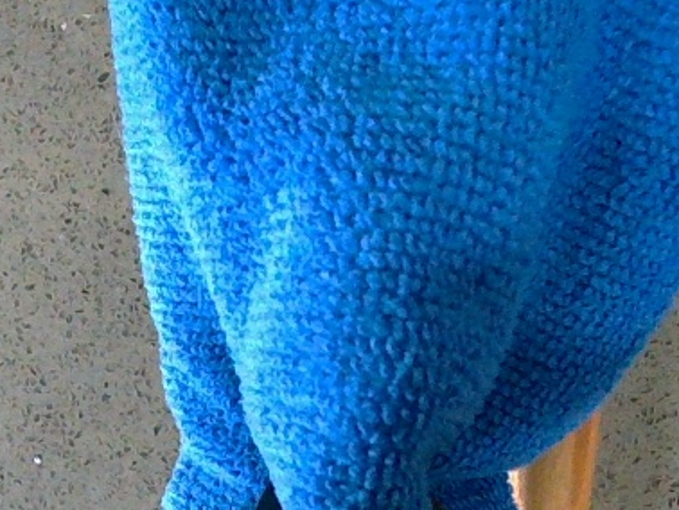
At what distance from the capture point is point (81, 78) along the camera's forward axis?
0.28 meters

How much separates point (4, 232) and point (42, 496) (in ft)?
0.35

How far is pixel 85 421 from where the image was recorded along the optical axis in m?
0.27

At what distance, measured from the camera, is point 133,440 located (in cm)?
26.3

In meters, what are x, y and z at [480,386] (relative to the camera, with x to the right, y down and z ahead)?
(0.015, 0.014, 0.078)

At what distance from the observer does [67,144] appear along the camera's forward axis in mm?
280

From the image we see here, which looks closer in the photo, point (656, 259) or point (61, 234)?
point (656, 259)

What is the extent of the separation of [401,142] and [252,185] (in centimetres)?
1.6

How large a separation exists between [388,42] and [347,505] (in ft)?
0.15

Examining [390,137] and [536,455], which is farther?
[536,455]

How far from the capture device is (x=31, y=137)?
0.925 feet

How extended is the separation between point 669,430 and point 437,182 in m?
0.21

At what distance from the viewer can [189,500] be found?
0.10 metres

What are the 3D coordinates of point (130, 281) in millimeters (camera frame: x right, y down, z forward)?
(-80, 10, 270)

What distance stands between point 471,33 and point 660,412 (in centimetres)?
20.9

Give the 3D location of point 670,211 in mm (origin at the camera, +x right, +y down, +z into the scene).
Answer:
(41, -5, 95)

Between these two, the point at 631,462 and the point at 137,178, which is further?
the point at 631,462

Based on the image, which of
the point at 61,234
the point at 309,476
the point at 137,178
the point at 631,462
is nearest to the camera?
the point at 309,476

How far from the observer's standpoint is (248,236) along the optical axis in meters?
0.08

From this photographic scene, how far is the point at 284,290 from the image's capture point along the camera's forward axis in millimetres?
71

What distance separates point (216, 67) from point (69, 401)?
222 millimetres

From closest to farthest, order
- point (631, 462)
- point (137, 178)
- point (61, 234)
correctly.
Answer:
1. point (137, 178)
2. point (631, 462)
3. point (61, 234)

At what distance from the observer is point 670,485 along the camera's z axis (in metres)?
0.24
